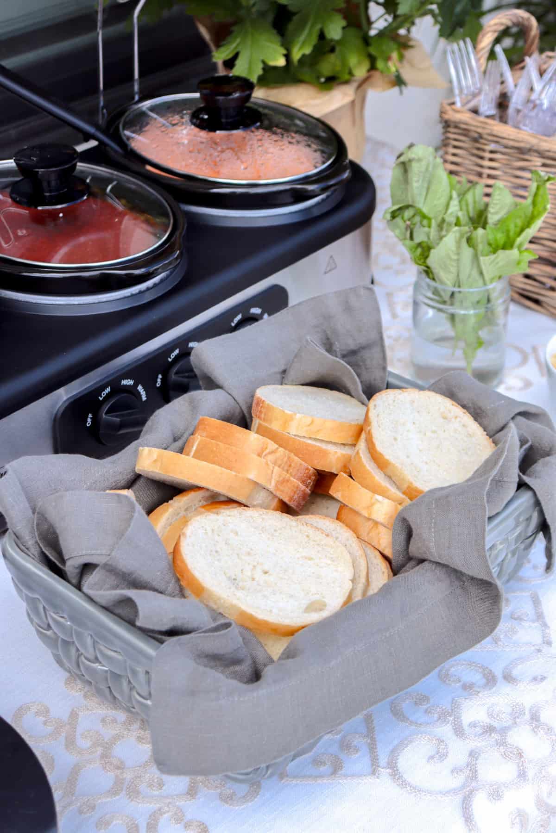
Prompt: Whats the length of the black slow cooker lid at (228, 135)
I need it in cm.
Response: 19.3

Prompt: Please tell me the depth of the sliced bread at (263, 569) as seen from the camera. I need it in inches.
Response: 35.4

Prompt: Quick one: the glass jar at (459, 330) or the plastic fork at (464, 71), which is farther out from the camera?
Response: plastic fork

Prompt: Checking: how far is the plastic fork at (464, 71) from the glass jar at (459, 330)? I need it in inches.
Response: 13.4

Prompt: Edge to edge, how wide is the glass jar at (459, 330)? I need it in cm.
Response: 9.2

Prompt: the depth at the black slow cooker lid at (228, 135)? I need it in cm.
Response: 118.2

